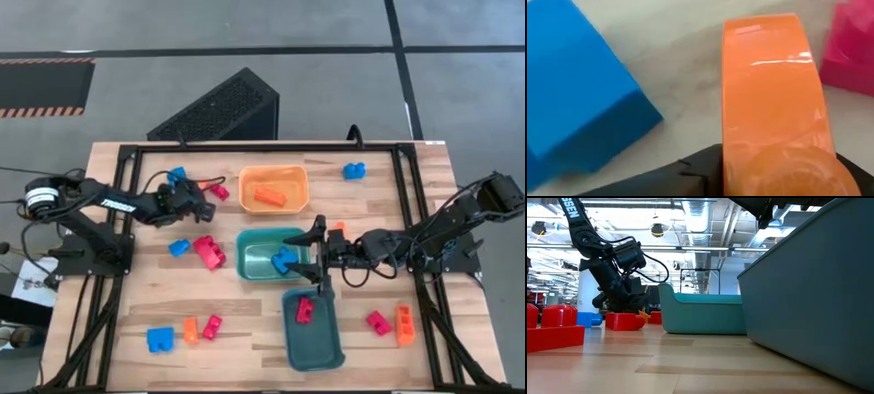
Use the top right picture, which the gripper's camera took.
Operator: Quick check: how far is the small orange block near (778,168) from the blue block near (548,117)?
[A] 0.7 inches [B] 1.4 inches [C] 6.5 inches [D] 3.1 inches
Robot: D
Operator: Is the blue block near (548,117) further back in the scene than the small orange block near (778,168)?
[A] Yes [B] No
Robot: A
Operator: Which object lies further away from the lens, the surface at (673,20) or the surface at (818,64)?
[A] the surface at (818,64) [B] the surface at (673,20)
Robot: B
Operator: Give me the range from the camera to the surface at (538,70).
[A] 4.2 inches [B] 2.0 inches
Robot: A
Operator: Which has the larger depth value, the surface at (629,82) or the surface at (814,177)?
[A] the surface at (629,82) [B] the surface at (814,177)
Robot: A
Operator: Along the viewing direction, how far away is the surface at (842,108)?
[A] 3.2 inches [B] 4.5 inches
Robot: B
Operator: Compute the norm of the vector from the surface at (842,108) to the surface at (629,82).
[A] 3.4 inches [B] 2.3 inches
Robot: A
